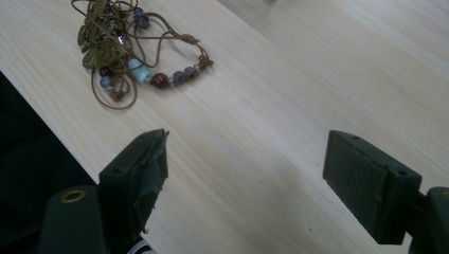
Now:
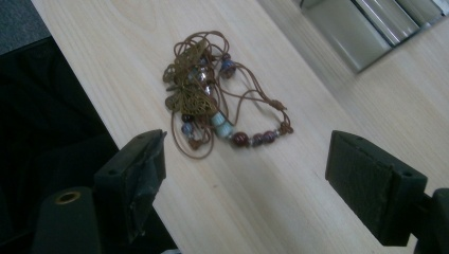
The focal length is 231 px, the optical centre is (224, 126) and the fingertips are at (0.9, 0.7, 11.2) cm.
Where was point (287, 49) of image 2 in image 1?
out of view
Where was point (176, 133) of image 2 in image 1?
[97, 90]
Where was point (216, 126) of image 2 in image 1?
[132, 71]
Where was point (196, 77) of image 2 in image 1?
[104, 28]
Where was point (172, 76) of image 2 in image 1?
[84, 36]
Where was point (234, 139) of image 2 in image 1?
[153, 81]
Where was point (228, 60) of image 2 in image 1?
[139, 12]
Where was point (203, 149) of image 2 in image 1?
[127, 100]
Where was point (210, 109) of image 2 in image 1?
[119, 53]
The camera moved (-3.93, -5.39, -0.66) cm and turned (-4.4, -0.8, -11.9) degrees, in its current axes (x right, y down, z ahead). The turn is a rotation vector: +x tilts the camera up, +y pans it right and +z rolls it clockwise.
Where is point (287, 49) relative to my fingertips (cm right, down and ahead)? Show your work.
Same point in image 1: out of view, so can't triangulate
Depth by eye ≈ 16.3 cm
Right of the camera = (x - centre x) × depth / focal length = (287 - 224) × 16.3 / 231 = 4.4 cm
Down from the camera = (y - centre y) × depth / focal length = (49 - 126) × 16.3 / 231 = -5.4 cm
Offset = (right, down, depth) - fingertips = (4.4, -5.4, 16.3) - (0.9, 0.7, 11.2) = (3.5, -6.1, 5.1) cm
Would closing now pinch that exact spot? no
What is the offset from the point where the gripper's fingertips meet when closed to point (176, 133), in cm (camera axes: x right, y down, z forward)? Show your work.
Same point in image 1: (97, 90)
Lens distortion: small
Without the rotation = (97, 90) rotated by (4.4, 0.8, 11.9) degrees = (111, 46)
Disparity in y = 46 - 133 = -87 px
Pixels from centre = 46 - 126 = -80 px
Depth = (focal length × move down - pixels from centre × move ahead) / disparity = (231 × (-5.39) - (-80) × (-0.66)) / (-87) = (-1245.09 - 52.8) / (-87) = -1297.89 / (-87) = 14.9 cm
Right of the camera = (x - centre x) × depth / focal length = (176 - 224) × 14.9 / 231 = -3.1 cm
Down from the camera = (y - centre y) × depth / focal length = (133 - 126) × 14.9 / 231 = 0.5 cm
Offset = (right, down, depth) - fingertips = (-3.1, 0.5, 14.9) - (0.9, 0.7, 11.2) = (-4.0, -0.2, 3.7) cm
Would closing now pinch that exact spot? no
